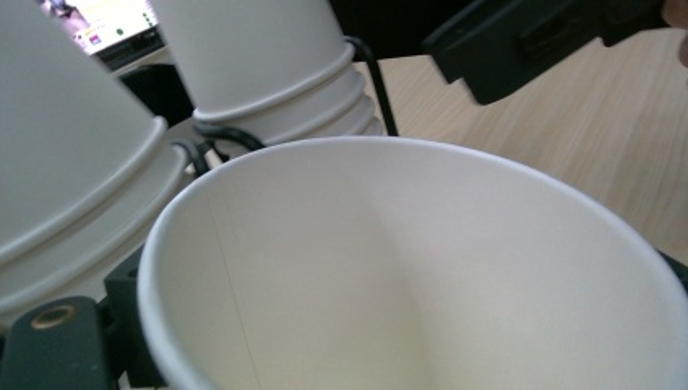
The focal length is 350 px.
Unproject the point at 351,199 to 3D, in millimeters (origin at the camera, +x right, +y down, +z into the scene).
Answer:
(2, 1, 95)

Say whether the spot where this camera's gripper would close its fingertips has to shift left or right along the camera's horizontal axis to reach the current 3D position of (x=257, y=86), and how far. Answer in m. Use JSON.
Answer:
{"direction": "left", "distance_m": 0.047}

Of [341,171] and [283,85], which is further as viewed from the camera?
[283,85]

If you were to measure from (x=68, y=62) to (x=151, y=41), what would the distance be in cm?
190.0

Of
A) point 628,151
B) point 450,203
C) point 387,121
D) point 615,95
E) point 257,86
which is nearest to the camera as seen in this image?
point 450,203

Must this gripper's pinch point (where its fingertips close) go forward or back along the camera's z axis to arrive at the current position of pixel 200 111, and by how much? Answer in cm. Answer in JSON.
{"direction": "forward", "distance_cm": 5.6}

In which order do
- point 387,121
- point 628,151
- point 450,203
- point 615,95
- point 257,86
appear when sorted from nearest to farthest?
point 450,203 → point 257,86 → point 387,121 → point 628,151 → point 615,95

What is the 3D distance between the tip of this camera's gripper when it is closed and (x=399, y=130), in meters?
0.275

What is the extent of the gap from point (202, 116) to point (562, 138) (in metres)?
0.260

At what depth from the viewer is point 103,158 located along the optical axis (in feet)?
0.356

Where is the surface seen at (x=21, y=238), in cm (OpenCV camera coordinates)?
(-9.0, 1.2, 9.7)

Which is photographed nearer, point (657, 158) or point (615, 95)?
point (657, 158)

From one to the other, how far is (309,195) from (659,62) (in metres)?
0.376

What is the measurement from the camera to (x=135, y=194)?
11.5 centimetres

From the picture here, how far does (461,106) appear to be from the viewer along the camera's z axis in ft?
1.200

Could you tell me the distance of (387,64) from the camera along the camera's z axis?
0.555 m

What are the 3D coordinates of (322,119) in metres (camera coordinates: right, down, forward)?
(-0.010, -0.035, 0.162)

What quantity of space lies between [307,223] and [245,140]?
7.3 centimetres

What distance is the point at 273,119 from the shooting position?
15.6 cm

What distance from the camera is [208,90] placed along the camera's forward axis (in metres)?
0.157

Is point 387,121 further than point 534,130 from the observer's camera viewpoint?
No

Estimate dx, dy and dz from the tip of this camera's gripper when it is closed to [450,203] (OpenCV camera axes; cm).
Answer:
(1.8, -0.5, -2.3)

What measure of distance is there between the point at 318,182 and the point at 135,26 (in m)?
1.944

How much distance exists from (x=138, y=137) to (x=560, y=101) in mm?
331

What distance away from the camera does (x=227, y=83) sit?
15.1 centimetres

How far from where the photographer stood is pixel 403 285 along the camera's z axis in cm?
9.8

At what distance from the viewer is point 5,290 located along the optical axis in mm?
102
